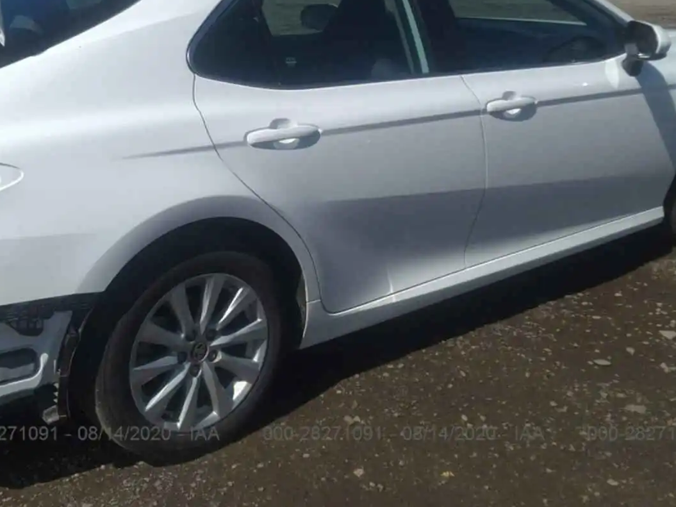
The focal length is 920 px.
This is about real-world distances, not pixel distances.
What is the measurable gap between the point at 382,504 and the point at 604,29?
2.47 metres

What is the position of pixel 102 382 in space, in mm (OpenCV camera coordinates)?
(-737, 403, 2862)

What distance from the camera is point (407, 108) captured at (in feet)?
11.2

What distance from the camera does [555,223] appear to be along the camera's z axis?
4.13 metres

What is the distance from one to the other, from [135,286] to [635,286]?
8.90 ft

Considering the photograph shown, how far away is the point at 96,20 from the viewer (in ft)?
9.37

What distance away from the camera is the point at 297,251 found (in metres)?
3.22

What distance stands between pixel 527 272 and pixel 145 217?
2.49 metres

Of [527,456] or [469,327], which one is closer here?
[527,456]

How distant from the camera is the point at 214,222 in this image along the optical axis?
297 centimetres

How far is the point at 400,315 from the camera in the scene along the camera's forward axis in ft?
12.2

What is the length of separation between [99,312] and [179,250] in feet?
1.05

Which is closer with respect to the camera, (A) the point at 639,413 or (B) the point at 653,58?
(A) the point at 639,413

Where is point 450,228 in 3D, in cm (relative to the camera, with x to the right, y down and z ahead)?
(43, -10, 368)

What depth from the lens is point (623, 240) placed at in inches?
206

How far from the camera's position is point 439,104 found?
11.6 feet

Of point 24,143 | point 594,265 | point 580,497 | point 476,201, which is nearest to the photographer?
point 24,143

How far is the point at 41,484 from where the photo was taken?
9.94 feet

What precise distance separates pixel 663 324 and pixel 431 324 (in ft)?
3.29

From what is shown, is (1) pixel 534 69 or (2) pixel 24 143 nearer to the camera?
(2) pixel 24 143

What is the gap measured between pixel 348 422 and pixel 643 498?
1.00 m

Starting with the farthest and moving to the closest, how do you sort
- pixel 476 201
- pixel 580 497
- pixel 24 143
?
pixel 476 201 > pixel 580 497 > pixel 24 143

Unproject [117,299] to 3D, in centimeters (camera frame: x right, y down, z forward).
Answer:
(-68, 14, 281)
